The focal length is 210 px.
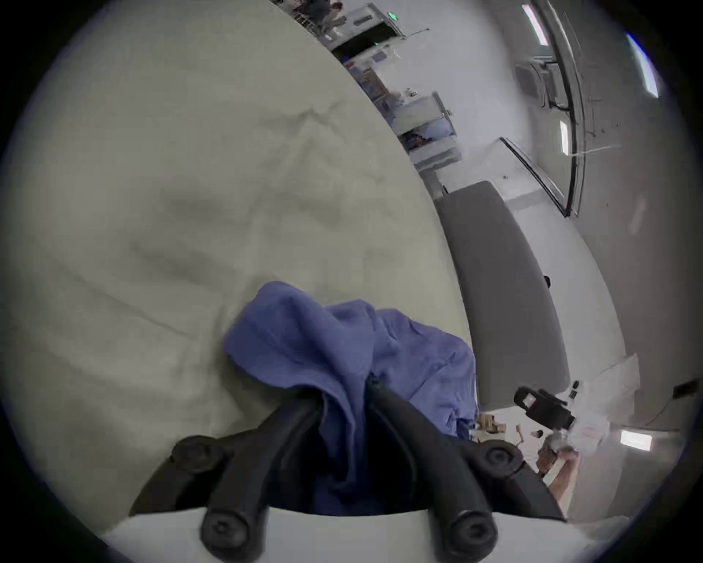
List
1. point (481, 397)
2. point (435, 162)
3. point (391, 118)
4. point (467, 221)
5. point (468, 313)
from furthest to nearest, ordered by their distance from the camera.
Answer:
point (435, 162), point (391, 118), point (467, 221), point (468, 313), point (481, 397)

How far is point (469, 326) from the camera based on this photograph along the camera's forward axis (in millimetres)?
987

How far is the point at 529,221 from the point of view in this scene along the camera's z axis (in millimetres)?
5921

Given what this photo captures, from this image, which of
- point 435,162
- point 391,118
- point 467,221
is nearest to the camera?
point 467,221

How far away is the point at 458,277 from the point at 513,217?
1.901 feet

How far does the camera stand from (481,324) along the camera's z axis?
94.4 cm

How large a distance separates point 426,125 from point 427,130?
23.6 centimetres

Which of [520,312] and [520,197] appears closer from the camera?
[520,312]

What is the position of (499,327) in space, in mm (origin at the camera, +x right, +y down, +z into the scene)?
(755, 229, 874)

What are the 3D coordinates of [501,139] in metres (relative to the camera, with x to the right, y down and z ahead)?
(5.613, -5.348, 5.215)

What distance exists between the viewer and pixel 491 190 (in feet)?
3.93

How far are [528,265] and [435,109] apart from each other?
7128 mm

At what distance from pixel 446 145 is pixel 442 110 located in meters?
1.33

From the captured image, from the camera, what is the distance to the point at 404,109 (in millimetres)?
5086

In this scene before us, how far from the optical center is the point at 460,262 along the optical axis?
1.17 m

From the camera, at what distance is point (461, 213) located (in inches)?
51.05

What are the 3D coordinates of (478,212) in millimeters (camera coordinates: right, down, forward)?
(873, -486, 1212)

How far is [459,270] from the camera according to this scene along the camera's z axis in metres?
1.16

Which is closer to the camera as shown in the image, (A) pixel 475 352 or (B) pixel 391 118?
(A) pixel 475 352

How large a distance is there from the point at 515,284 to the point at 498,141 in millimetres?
8336

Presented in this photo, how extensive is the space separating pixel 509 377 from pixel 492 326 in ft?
0.93

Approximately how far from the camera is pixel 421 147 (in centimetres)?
611.3

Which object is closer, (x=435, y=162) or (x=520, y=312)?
(x=520, y=312)
